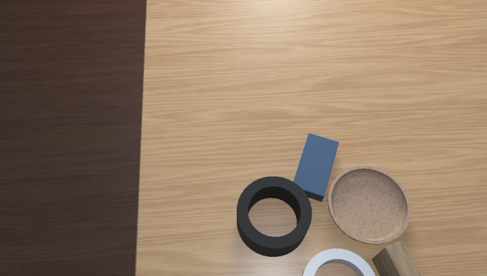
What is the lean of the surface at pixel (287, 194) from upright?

roughly 1 deg

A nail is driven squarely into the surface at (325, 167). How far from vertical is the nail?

roughly 0 deg

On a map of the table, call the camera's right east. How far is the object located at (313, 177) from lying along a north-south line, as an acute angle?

roughly 18 deg

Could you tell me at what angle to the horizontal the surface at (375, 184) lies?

roughly 0 deg

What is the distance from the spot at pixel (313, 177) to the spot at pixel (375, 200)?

roughly 10 cm

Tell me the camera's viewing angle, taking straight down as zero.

roughly 29 deg

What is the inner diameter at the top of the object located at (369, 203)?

roughly 12 cm

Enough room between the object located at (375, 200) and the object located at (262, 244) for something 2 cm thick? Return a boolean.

true

